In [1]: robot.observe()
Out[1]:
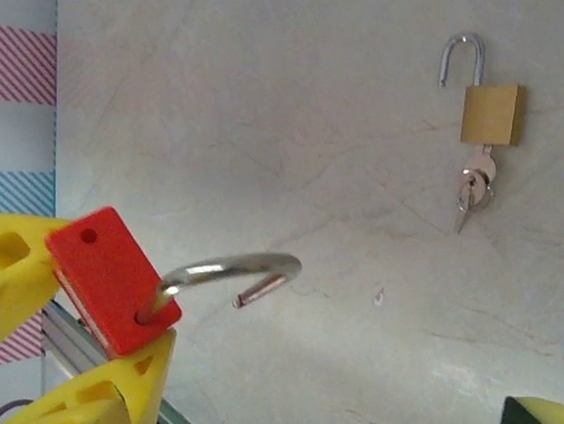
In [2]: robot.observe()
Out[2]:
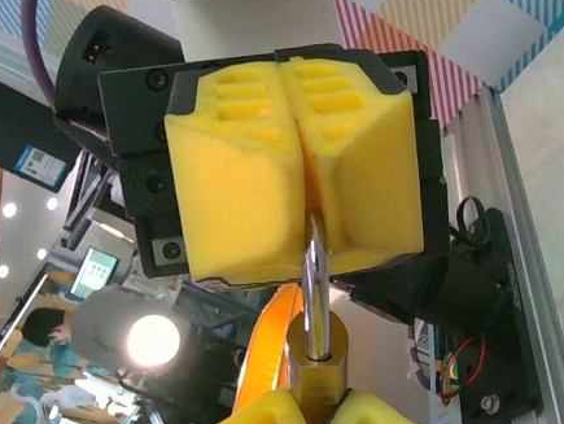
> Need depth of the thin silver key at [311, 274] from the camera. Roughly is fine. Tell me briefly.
Roughly 8 centimetres.
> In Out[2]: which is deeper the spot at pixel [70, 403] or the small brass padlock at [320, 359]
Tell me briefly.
The spot at pixel [70, 403] is deeper.
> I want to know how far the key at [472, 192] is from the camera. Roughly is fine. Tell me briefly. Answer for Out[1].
22 centimetres or so.
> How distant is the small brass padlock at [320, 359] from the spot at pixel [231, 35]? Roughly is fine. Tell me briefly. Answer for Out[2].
11 centimetres
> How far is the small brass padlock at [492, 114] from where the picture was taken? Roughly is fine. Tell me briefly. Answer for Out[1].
Estimated at 21 centimetres.
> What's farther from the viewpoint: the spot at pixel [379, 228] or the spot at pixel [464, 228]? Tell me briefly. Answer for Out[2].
That's the spot at pixel [464, 228].
